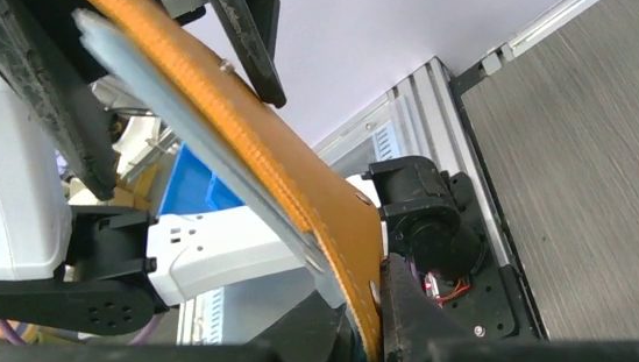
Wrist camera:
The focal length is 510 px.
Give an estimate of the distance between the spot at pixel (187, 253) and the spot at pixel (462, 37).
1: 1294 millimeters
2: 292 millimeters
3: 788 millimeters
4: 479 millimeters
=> 4
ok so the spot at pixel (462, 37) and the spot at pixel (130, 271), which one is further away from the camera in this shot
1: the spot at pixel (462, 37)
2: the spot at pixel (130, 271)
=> 1
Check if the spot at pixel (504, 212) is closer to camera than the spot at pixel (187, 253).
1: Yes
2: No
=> 2
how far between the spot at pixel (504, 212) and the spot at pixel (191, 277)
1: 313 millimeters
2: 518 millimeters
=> 1
